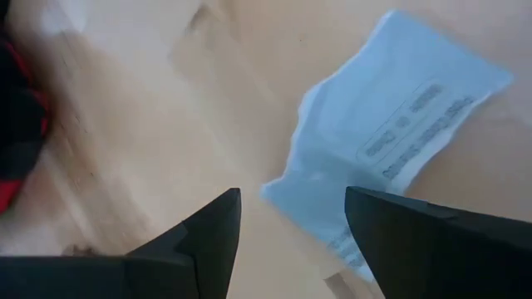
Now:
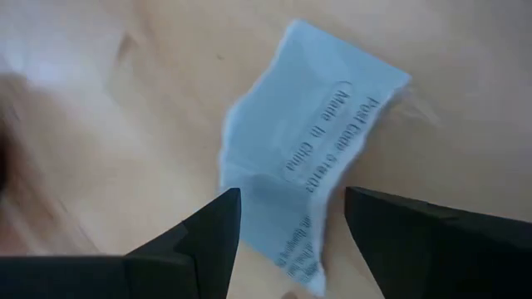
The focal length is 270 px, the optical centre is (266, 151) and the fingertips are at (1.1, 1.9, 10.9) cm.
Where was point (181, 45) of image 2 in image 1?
[261, 23]
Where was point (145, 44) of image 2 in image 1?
[221, 17]
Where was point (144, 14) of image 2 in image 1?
out of view
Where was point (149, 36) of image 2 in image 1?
[228, 11]
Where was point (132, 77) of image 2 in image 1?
[202, 48]
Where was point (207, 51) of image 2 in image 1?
[289, 32]
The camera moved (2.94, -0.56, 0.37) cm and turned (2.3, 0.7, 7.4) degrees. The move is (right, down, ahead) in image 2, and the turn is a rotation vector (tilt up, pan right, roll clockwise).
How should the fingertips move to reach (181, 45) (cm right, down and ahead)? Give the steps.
Same point in image 1: (261, 23)
Lens distortion: small
Without the rotation = (261, 23) rotated by (-2.3, -0.7, -7.4) degrees = (242, 38)
Shift in x = 242 − 181 = 61 px
Pixels from centre = 242 − 266 = -24 px
Depth = (focal length × move right − pixels from centre × move ahead) ÷ shift = (270 × 2.94 − (-24) × 0.37) ÷ 61 = (793.8 − (-8.88)) ÷ 61 = 802.68 ÷ 61 = 13.2 cm
Right of the camera = (x − centre x) × depth ÷ focal length = (181 − 266) × 13.2 ÷ 270 = -4.2 cm
Down from the camera = (y − centre y) × depth ÷ focal length = (45 − 151) × 13.2 ÷ 270 = -5.2 cm
From the fingertips = (right, down, depth) − fingertips = (-4.2, -5.2, 13.2) − (1.1, 1.9, 10.9) = (-5.3, -7.1, 2.3) cm
If I closed now, would that point be between the fingertips? no
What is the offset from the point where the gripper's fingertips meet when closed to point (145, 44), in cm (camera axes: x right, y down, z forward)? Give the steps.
Same point in image 1: (221, 17)
Lens distortion: small
Without the rotation = (221, 17) rotated by (-2.3, -0.7, -7.4) degrees = (203, 37)
Shift in x = 203 − 145 = 58 px
Pixels from centre = 203 − 266 = -63 px
Depth = (focal length × move right − pixels from centre × move ahead) ÷ shift = (270 × 2.94 − (-63) × 0.37) ÷ 58 = (793.8 − (-23.31)) ÷ 58 = 817.11 ÷ 58 = 14.1 cm
Right of the camera = (x − centre x) × depth ÷ focal length = (145 − 266) × 14.1 ÷ 270 = -6.3 cm
Down from the camera = (y − centre y) × depth ÷ focal length = (44 − 151) × 14.1 ÷ 270 = -5.6 cm
From the fingertips = (right, down, depth) − fingertips = (-6.3, -5.6, 14.1) − (1.1, 1.9, 10.9) = (-7.4, -7.5, 3.2) cm
If I closed now, would that point be between the fingertips? no
